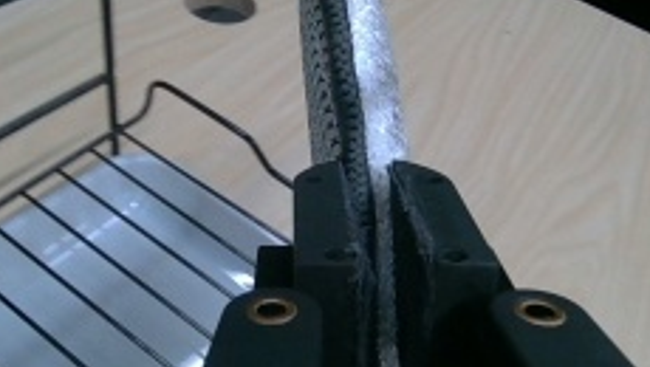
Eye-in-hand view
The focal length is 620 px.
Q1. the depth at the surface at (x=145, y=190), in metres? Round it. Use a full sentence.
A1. The surface at (x=145, y=190) is at a depth of 0.27 m.

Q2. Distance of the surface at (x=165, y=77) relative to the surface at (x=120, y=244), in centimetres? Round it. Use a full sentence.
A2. Going straight from the surface at (x=120, y=244) to the surface at (x=165, y=77) covers 14 cm.

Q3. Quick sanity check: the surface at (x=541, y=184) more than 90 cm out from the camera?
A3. no

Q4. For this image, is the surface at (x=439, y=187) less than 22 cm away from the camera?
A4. yes

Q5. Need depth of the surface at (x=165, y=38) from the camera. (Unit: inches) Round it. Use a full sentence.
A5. The surface at (x=165, y=38) has a depth from the camera of 15 in.

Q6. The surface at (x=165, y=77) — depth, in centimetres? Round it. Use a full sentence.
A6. The distance from the camera to the surface at (x=165, y=77) is 36 cm.

